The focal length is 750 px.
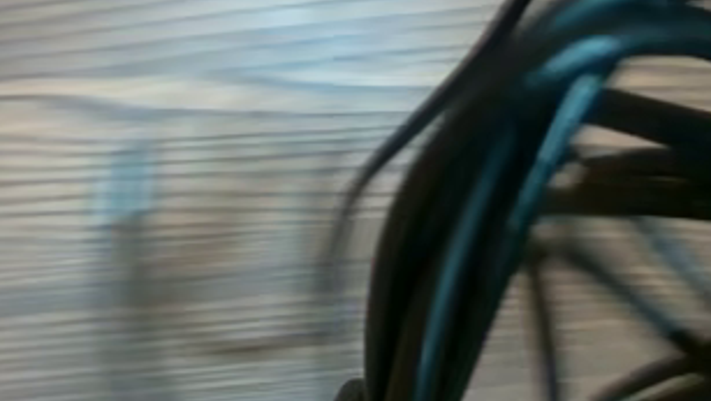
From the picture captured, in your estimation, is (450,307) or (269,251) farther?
(269,251)

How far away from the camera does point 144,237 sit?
0.920 ft

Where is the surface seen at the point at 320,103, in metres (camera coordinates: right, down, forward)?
(-0.013, -0.037, 0.288)

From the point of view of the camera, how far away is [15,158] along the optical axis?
0.272 metres

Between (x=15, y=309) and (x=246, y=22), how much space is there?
0.430ft

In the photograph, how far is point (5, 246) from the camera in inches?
10.75

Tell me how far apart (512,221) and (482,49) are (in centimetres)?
23.8

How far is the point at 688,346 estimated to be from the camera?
1.031ft

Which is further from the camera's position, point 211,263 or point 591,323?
point 591,323

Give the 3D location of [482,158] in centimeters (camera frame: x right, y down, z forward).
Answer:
(1.2, -0.4, 7.1)

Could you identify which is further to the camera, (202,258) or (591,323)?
(591,323)

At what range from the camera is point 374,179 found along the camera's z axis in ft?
0.958

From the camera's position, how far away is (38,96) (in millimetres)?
273

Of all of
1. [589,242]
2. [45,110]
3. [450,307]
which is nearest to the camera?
[450,307]

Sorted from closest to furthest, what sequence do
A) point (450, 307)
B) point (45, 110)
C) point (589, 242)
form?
point (450, 307) → point (45, 110) → point (589, 242)

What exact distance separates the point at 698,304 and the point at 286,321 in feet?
0.573

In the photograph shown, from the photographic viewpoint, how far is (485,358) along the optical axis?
302 mm

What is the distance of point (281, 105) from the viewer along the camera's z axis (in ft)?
0.938

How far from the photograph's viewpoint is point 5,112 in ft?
0.889

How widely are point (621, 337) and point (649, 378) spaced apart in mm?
21

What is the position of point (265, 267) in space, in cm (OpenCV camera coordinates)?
(-3.3, 2.5, 28.7)

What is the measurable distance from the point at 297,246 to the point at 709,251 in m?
0.176

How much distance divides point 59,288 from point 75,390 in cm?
3.7
